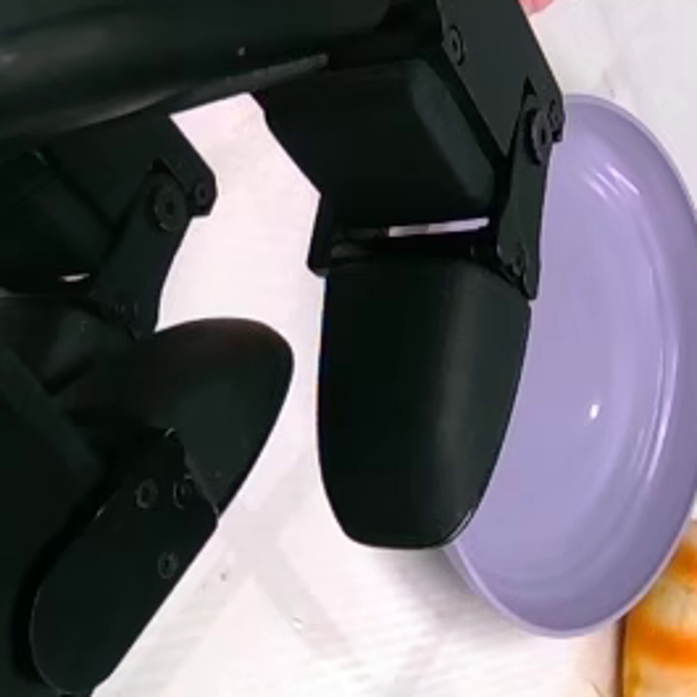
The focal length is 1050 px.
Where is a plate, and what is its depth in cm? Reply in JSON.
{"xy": [572, 535], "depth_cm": 41.8}
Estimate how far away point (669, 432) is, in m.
0.458
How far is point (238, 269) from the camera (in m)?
0.300
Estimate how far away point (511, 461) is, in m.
0.394
